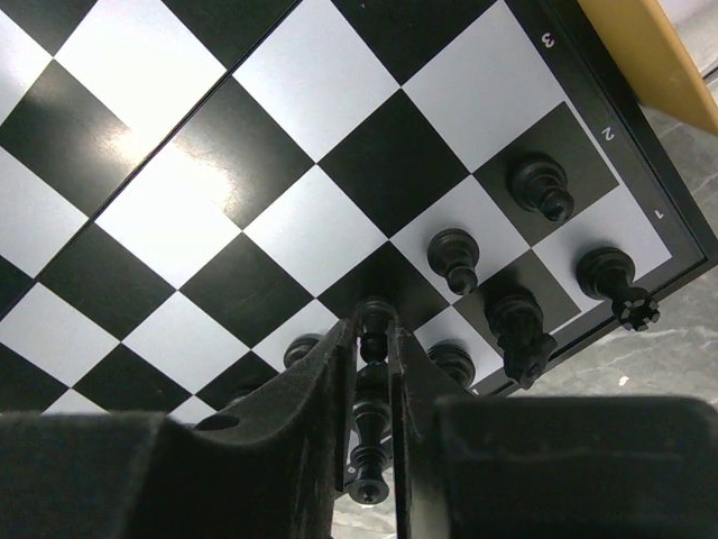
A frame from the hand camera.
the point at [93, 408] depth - 7.4 inches
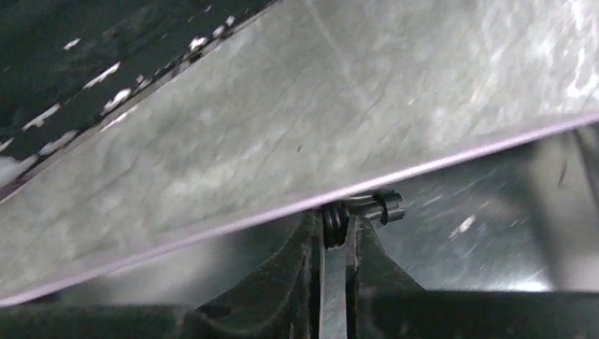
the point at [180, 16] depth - 6.4 inches
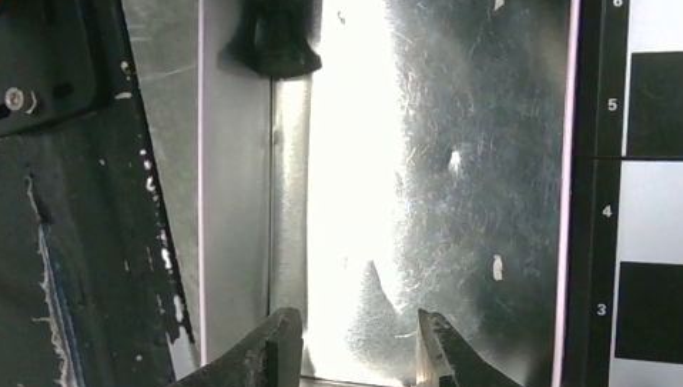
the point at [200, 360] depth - 10.3 inches
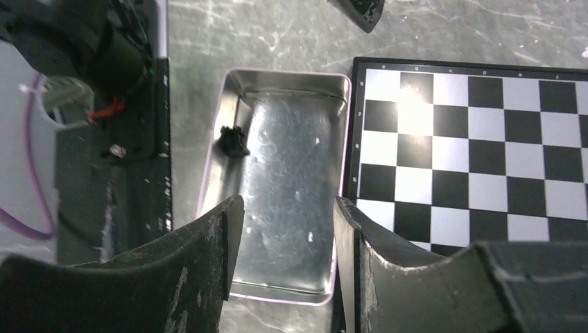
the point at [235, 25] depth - 13.4 inches
